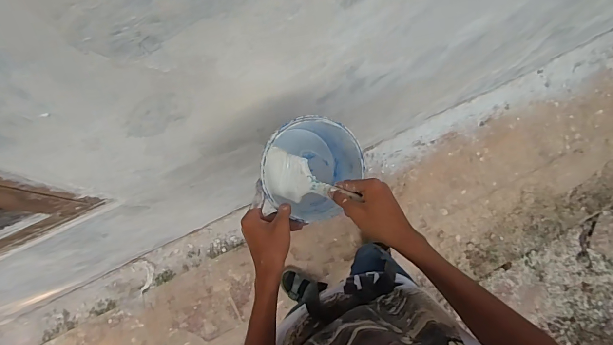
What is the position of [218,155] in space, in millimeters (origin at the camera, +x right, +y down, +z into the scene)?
(-198, -38, 793)

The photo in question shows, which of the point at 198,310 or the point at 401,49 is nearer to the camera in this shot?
the point at 401,49

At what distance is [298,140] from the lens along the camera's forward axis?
712 millimetres

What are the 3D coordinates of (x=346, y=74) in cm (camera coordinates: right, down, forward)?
(8.1, -19.8, 71.6)

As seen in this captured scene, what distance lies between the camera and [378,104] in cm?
102.9

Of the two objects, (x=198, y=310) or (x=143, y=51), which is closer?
(x=143, y=51)

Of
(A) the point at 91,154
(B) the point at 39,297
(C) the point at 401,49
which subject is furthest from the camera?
(B) the point at 39,297

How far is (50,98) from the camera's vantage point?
397 millimetres

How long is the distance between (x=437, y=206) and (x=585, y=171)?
29.32 inches

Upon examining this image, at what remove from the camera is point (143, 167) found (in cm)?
69.5

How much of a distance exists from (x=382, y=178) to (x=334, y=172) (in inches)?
37.11

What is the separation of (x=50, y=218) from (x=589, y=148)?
2107 mm

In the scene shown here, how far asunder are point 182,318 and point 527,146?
1745 millimetres

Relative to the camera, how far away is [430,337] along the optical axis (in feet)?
1.337

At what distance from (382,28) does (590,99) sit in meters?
1.661

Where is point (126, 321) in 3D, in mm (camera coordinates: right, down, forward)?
(-754, 625, 1488)

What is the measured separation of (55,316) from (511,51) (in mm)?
2030

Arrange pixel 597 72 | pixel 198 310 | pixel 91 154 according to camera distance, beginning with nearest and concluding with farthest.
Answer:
pixel 91 154, pixel 198 310, pixel 597 72

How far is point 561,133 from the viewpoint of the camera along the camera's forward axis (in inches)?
66.24

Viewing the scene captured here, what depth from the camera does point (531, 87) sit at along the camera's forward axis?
66.96 inches

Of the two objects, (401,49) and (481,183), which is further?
(481,183)

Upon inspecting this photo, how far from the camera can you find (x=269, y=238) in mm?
502

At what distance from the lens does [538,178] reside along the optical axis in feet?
5.351
